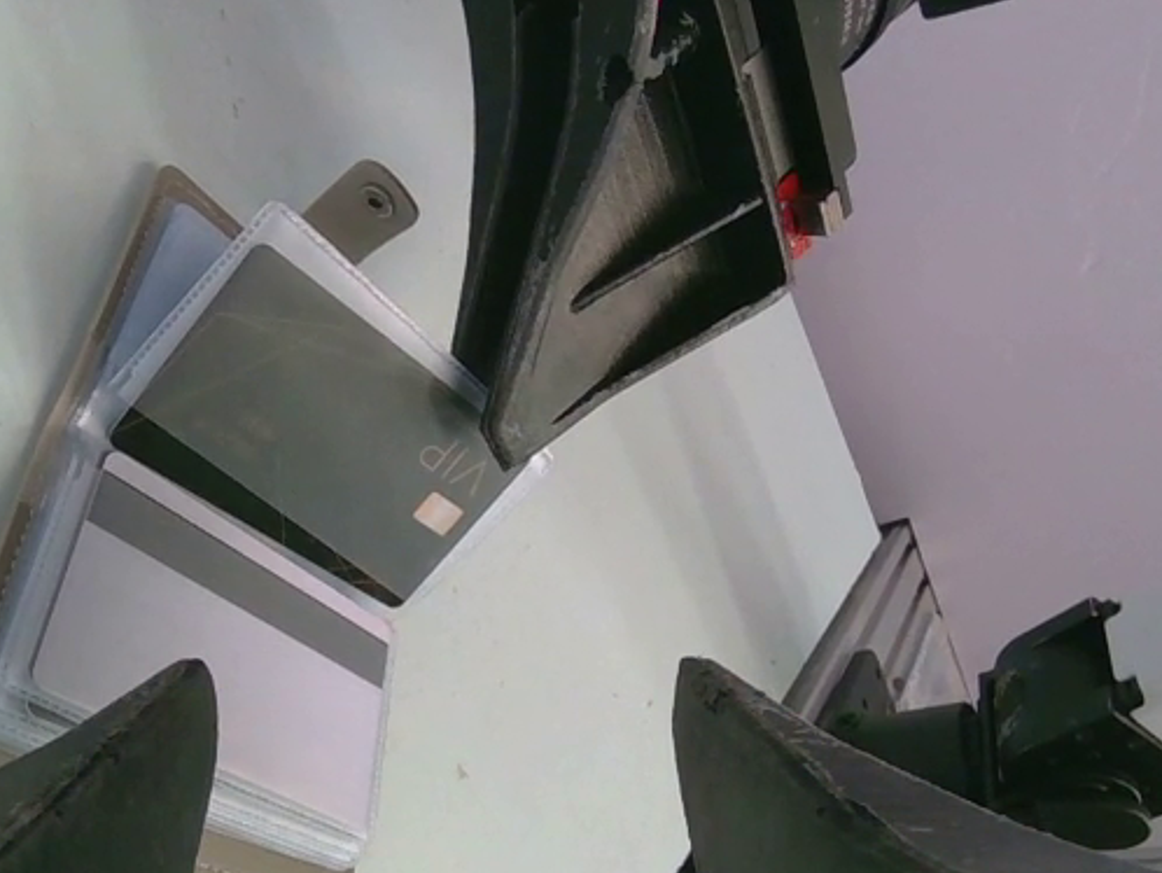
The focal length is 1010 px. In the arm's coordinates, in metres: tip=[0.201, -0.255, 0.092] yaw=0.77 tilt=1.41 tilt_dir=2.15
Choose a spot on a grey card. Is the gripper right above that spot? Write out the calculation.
Grey card: at (292, 418)
Where the gripper would land: (113, 771)
Error right in the image ≈ 0.010 m
Error up in the image ≈ 0.074 m
Image right, in the arm's axes = (cos(yaw), sin(yaw)) = (cos(0.77), sin(0.77)) = (0.718, 0.696)
Image up, in the arm's axes = (-sin(yaw), cos(yaw)) = (-0.696, 0.718)
Move = error right * image right + error up * image up = 0.010 * (0.718, 0.696) + 0.074 * (-0.696, 0.718) = (-0.044, 0.060) m
Goal = tip + move = (0.201, -0.255) + (-0.044, 0.060) = (0.157, -0.195) m
Distance to move = sqrt((-0.044)^2 + 0.060^2) = 0.074 m
Lined up (within 0.02 m)? 0.074 >= 0.02, so no
